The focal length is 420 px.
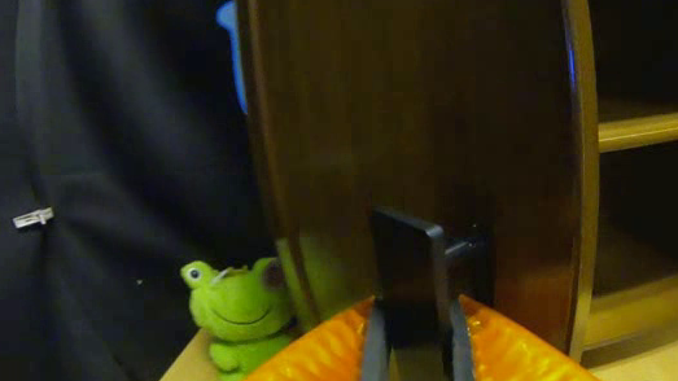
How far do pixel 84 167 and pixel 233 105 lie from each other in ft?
1.316

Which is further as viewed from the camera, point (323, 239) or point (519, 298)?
point (323, 239)

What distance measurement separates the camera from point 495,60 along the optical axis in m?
0.117

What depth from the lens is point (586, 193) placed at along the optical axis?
10.6cm

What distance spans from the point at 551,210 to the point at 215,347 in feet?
1.857

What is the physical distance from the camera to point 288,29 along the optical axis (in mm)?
263

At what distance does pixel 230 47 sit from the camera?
0.739 metres

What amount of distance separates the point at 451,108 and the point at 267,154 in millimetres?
236

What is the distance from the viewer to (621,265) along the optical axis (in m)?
0.542

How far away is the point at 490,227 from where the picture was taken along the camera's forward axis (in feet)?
0.465

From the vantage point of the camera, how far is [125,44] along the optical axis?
2.396 feet

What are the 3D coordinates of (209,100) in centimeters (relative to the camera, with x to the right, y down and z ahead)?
(-26.3, -19.1, 78.0)

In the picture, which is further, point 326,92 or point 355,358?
point 326,92

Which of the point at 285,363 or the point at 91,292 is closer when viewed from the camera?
the point at 285,363

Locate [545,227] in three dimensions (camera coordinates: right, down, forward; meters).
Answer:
(0.064, 0.016, 0.119)

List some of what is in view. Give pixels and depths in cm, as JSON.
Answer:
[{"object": "green frog toy", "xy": [239, 303], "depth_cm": 53.1}]

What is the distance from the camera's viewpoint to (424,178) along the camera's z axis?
0.561 ft

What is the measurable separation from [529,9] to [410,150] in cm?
8.9
